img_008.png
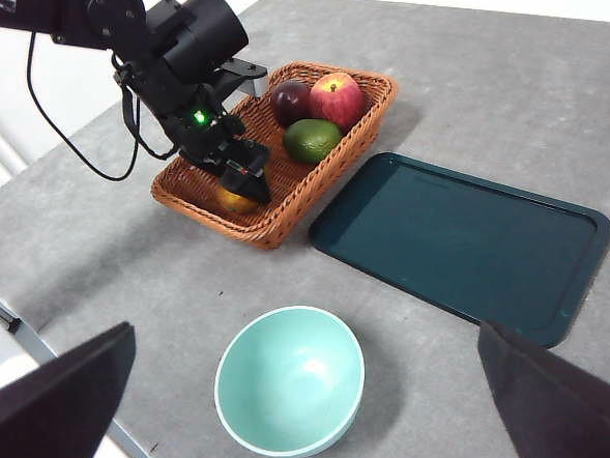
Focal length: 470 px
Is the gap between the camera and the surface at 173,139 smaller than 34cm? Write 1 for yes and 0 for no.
0
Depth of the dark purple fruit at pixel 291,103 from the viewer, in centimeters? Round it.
60cm.
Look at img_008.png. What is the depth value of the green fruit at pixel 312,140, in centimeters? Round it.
55cm.
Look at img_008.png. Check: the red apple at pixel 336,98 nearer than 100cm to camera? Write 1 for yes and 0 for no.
1
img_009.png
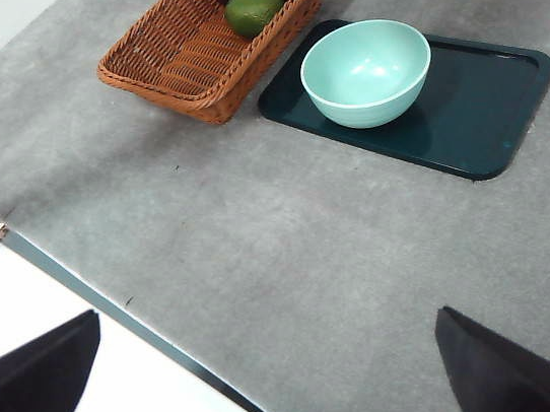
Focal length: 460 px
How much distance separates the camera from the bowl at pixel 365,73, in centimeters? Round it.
49cm.
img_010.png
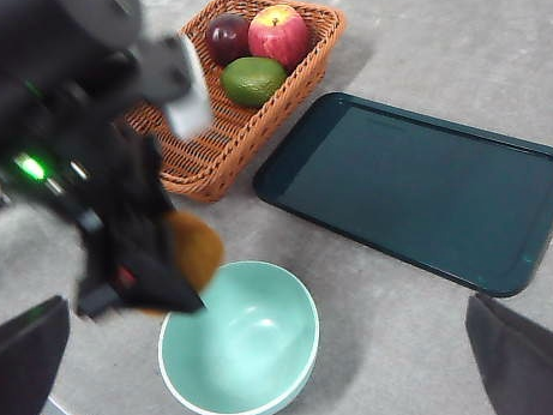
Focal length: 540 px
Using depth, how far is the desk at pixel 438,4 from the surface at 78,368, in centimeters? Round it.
58cm.
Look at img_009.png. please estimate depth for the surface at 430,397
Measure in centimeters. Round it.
32cm.
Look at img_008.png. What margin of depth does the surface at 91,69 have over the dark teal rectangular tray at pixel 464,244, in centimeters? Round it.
89cm.
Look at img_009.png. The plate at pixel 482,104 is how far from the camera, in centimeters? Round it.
44cm.
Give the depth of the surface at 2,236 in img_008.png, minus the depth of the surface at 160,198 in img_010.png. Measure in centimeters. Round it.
34cm.
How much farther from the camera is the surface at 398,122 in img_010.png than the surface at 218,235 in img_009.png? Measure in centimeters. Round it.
12cm.
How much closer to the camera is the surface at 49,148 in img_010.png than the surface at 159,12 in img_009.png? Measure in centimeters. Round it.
33cm.
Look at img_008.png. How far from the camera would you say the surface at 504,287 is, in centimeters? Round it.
42cm.
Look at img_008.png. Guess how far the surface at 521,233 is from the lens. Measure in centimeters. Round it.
46cm.
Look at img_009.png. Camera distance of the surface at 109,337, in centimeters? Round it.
41cm.
